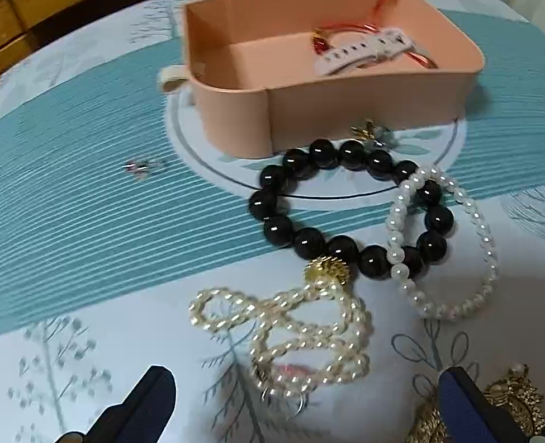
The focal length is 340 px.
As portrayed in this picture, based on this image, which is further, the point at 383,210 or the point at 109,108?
the point at 109,108

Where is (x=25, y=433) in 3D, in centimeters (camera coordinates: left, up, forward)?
(14.0, -10.6, 12.5)

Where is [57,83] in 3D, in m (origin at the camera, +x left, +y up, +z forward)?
(0.209, 0.143, 0.269)

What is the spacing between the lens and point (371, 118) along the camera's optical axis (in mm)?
181

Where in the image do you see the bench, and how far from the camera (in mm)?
(80, 234), 180 mm

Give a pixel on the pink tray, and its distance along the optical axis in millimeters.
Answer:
[365, 104], 172 millimeters

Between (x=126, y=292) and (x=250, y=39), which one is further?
(x=250, y=39)

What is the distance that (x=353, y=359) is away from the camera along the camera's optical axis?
13.5 centimetres

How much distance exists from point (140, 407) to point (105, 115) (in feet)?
0.707

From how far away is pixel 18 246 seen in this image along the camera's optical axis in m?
0.181

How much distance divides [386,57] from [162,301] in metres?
0.161

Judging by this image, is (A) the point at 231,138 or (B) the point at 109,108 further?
(B) the point at 109,108

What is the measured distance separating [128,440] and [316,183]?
14.6 cm

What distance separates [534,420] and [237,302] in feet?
0.504

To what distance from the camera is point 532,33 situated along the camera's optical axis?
0.922ft

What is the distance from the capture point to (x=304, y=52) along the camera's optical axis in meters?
0.239

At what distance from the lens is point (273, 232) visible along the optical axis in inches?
6.15

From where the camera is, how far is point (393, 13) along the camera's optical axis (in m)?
0.239

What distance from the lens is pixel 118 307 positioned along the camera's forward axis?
0.511ft
